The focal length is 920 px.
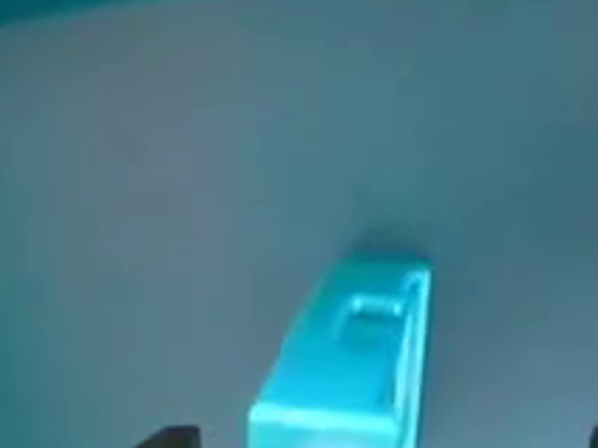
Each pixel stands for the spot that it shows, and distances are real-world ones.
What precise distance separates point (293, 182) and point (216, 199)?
1.3cm

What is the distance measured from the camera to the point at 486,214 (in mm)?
144

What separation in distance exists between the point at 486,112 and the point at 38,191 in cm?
7.4

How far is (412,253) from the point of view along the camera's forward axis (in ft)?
0.485

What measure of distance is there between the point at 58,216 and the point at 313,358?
67 millimetres

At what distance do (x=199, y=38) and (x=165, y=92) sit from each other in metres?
0.010

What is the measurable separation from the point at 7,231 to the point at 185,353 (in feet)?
0.120

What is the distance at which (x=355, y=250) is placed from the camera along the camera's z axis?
149 millimetres

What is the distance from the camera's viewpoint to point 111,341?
0.160 metres

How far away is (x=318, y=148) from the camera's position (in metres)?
0.146

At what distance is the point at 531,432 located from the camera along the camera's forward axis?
15.2cm

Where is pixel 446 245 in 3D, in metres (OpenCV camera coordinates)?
(0.023, 0.004, 0.147)

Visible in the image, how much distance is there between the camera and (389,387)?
3.89 inches

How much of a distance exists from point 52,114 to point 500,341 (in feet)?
0.267

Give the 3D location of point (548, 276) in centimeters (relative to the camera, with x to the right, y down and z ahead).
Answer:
(4.0, 0.8, 14.5)

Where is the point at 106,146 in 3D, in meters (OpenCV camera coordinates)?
(-0.031, -0.012, 0.152)

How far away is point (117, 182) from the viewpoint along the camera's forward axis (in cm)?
15.3

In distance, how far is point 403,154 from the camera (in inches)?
5.67
